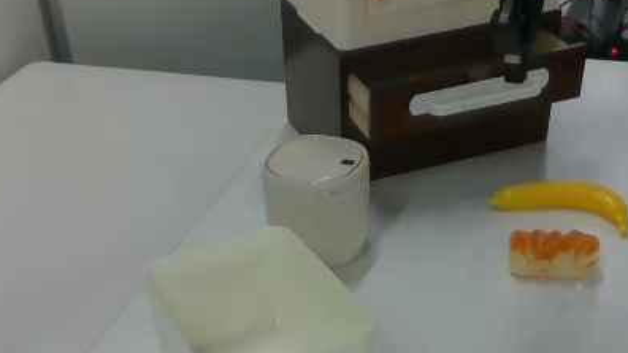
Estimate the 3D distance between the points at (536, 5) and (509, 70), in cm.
7.4
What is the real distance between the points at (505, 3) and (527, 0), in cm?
2.9
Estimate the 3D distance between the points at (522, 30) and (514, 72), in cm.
5.1
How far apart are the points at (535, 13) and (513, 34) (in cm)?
6.0
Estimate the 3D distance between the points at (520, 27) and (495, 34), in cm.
4.0
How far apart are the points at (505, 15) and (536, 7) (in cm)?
6.2
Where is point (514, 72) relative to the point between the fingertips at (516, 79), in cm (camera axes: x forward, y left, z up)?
-1.7, 0.6, 0.5
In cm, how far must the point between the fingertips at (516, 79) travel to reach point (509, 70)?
2.2
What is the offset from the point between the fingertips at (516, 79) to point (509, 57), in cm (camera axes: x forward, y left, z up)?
-2.6, 1.3, 1.9
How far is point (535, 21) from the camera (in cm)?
105.1
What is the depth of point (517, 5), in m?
1.01
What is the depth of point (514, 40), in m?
1.02
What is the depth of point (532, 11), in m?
1.03
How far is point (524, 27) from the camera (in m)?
1.04
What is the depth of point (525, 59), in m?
1.07
